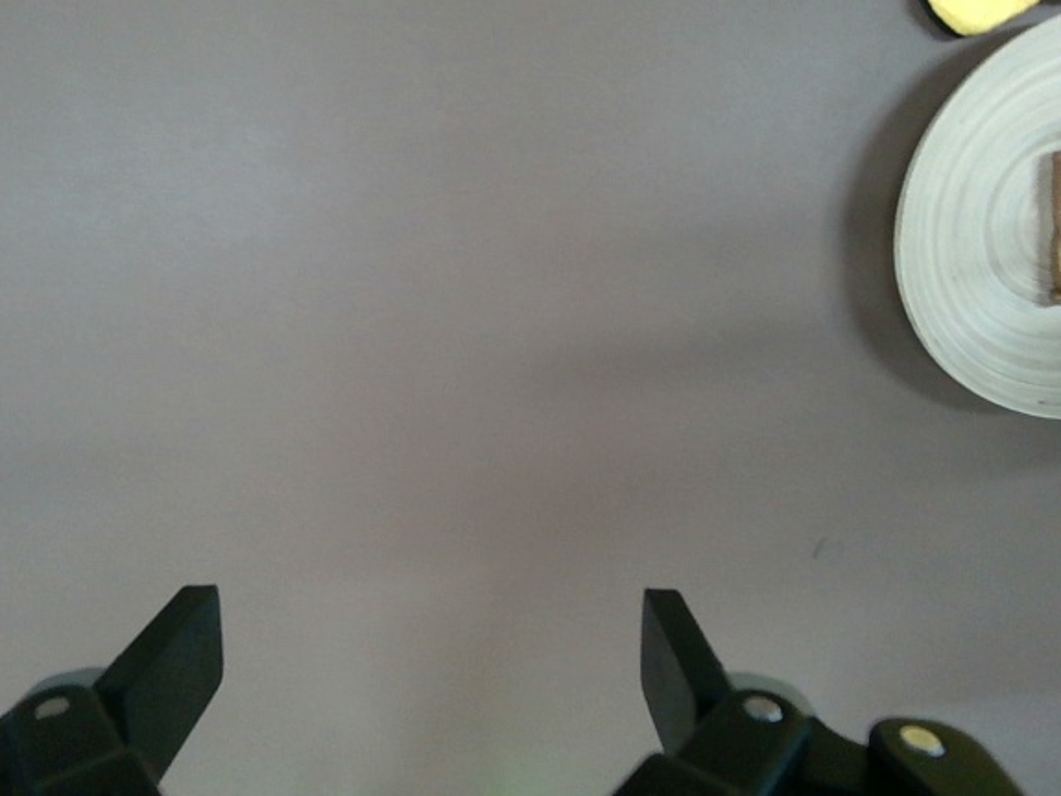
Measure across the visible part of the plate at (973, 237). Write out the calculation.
Physical span ≈ 23.6 cm
Edges: (977, 69), (977, 392)
Apparent span = 392 - 69 = 323 px
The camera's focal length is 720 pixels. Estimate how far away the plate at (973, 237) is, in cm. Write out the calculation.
Distance from the camera = focal length · physical span / apparent span = 720 · 23.6 / 323 = 52.6 cm
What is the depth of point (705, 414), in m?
0.585
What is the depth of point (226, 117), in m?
0.524
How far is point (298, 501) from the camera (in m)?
0.590
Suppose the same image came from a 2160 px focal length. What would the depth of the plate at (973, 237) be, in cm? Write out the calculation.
Distance from the camera = focal length · physical span / apparent span = 2160 · 23.6 / 323 = 157.8 cm
